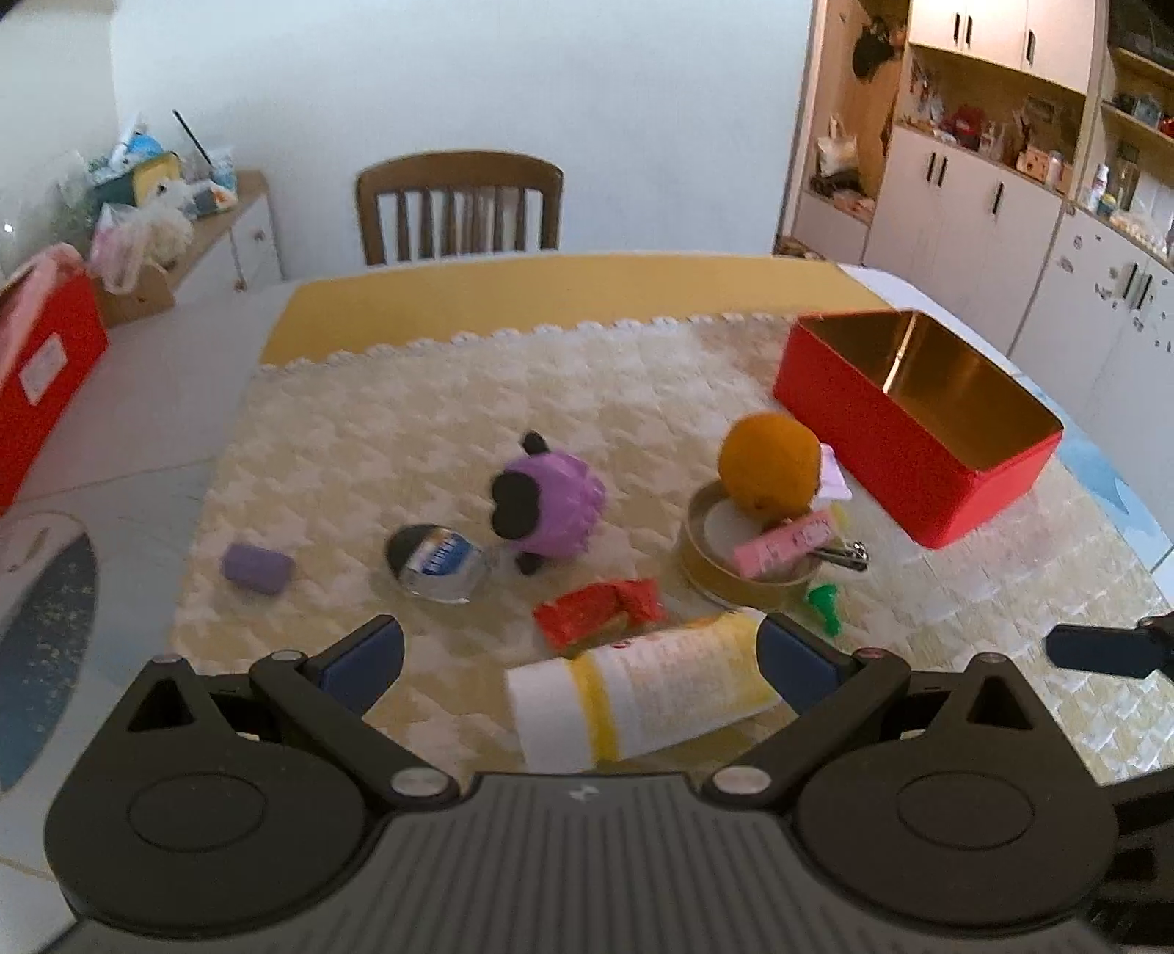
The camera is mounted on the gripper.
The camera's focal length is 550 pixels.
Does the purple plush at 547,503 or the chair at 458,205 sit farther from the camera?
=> chair
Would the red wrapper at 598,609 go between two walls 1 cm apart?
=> no
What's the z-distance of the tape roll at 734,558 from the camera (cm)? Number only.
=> 24.8
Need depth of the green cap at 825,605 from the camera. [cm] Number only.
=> 25.2
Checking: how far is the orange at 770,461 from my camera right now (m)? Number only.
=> 0.246
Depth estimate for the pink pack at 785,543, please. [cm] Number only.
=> 23.9
